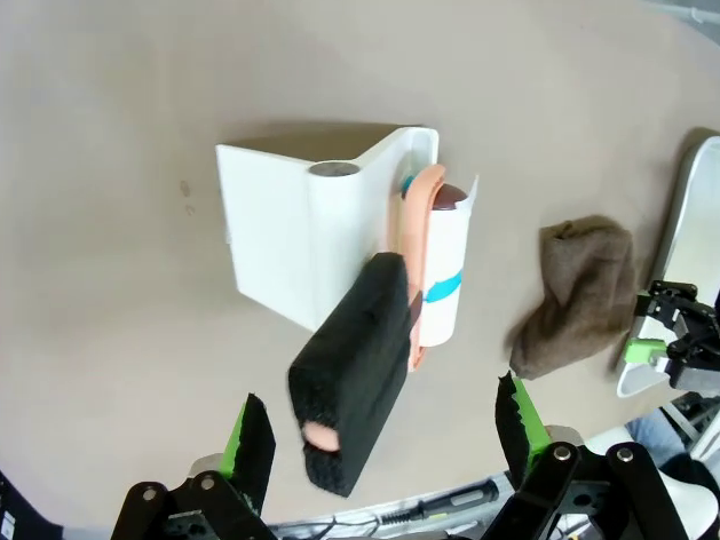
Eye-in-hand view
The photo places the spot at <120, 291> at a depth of 26 cm.
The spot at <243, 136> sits 23 cm from the camera.
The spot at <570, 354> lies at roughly 35 cm from the camera.
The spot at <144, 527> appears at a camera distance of 8 cm.
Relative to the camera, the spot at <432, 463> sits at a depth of 46 cm.
